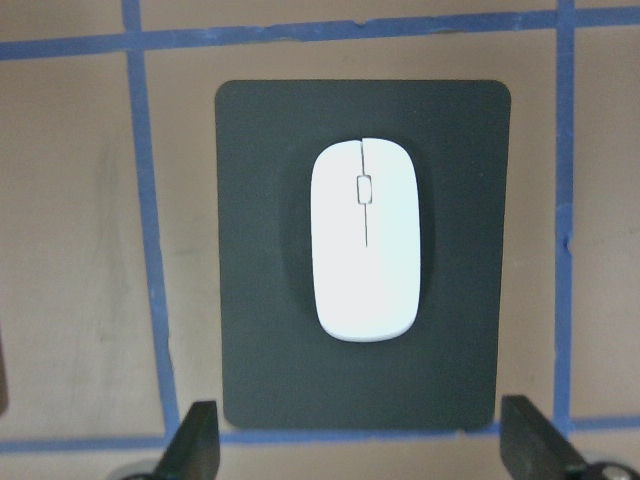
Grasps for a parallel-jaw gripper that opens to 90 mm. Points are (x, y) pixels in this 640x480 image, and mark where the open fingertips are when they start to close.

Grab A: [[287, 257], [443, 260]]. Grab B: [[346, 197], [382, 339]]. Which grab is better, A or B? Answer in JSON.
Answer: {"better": "A", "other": "finger_hits_object"}

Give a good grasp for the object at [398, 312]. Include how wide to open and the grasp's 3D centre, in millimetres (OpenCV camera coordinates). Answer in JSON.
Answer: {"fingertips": [[293, 244], [434, 237]], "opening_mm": 80, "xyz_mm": [24, 1, 264]}

